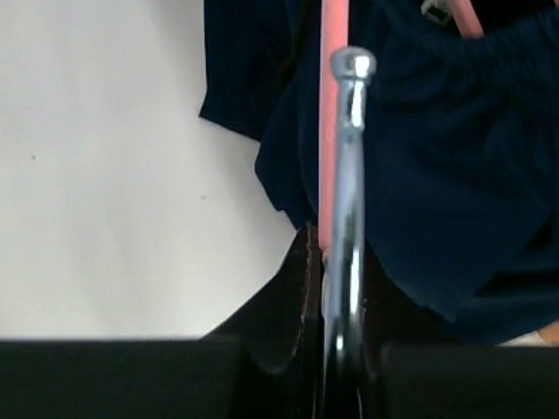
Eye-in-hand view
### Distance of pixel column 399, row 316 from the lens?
8.5 centimetres

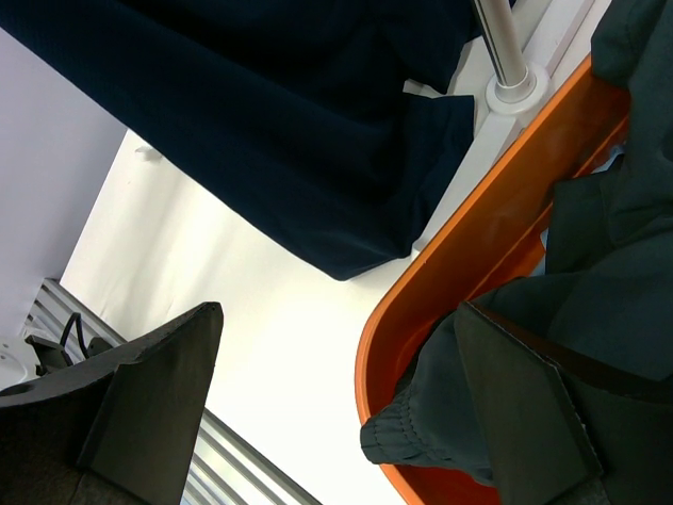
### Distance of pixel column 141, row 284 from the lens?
62.2 centimetres

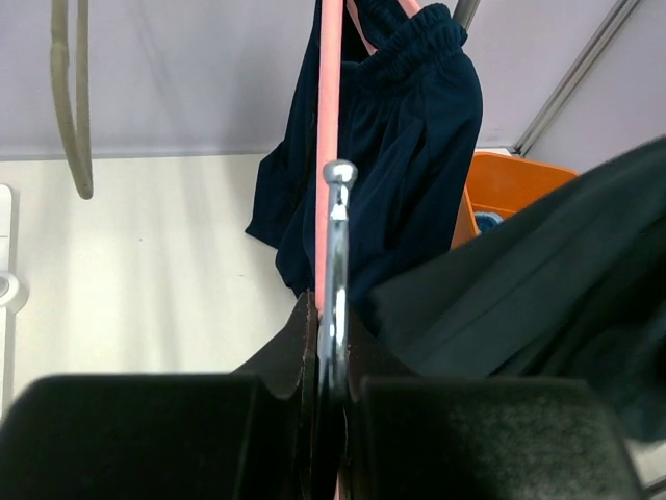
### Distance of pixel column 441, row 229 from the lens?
34.4 centimetres

